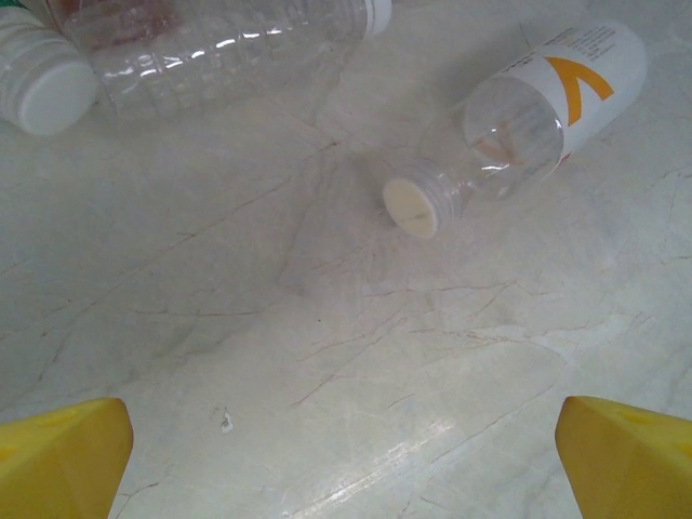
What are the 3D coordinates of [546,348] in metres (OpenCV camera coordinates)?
(0.131, 0.056, 0.268)

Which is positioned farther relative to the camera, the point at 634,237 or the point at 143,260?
the point at 634,237

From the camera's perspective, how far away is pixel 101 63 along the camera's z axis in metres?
0.169

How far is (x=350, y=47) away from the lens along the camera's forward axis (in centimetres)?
26.2

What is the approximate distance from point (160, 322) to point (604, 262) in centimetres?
29.2

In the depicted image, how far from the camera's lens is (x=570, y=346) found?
275 mm

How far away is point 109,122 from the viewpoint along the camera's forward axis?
0.675 ft

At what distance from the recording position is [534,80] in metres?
0.222

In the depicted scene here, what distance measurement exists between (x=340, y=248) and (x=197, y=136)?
9.5cm

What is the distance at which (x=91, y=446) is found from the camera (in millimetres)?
80

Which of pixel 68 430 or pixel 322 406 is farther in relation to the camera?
pixel 322 406

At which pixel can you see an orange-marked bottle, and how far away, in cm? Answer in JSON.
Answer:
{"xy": [530, 118], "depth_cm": 22.6}

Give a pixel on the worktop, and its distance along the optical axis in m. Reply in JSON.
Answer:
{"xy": [270, 324], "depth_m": 0.215}

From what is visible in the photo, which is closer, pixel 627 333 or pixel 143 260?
pixel 143 260

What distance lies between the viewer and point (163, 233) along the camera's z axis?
20.6 cm

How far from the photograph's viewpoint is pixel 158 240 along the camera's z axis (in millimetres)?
205

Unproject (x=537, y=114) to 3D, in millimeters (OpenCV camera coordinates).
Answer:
(105, -78, 224)

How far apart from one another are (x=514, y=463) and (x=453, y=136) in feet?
0.628

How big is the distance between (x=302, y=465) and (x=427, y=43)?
26.9cm
